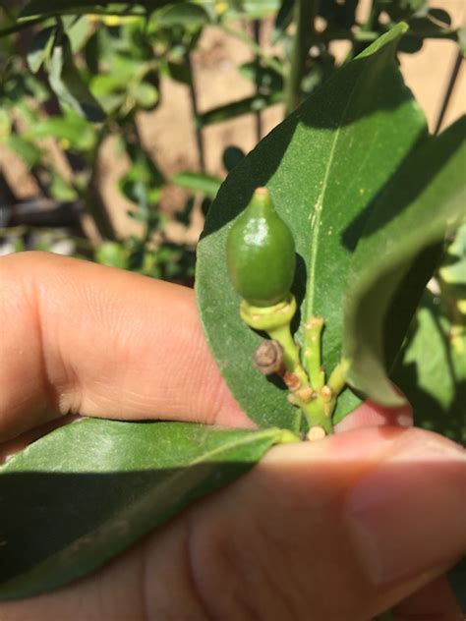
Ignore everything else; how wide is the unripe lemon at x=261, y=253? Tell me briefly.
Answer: About 0.7 cm.
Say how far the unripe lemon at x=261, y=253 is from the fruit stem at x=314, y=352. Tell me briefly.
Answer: Roughly 1.5 cm in a straight line.
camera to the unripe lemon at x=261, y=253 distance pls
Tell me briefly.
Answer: I'd say 10.1 cm.
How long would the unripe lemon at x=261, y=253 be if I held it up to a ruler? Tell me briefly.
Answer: It comes to about 1.2 cm.
